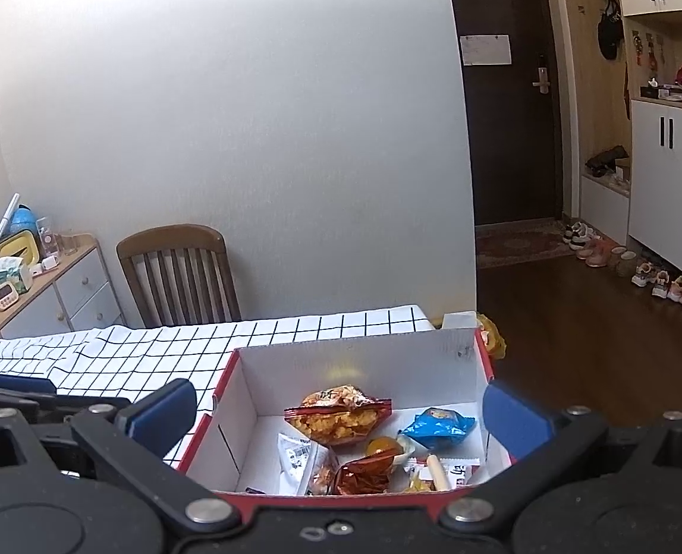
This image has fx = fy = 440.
Tell me: pixel (247, 417) or pixel (101, 26), which is nearer the camera?
[1] pixel (247, 417) [2] pixel (101, 26)
Answer:
[1] pixel (247, 417)
what's the real distance pixel (101, 26) to pixel (650, 219)
[1] 0.36 m [2] 2.60 m [3] 1.34 m [4] 0.69 m
Answer:
[2] 2.60 m
what is distance of pixel (90, 260) to the camera
[1] 1.34 m [2] 0.62 m
Answer:
[1] 1.34 m
Pixel (112, 279) further away than pixel (650, 219)?
[1] No [2] Yes
Answer:
[1] No
What's the range from the camera to pixel (575, 160)?
[1] 1.42 m [2] 2.64 m [3] 4.91 m
Answer:
[2] 2.64 m
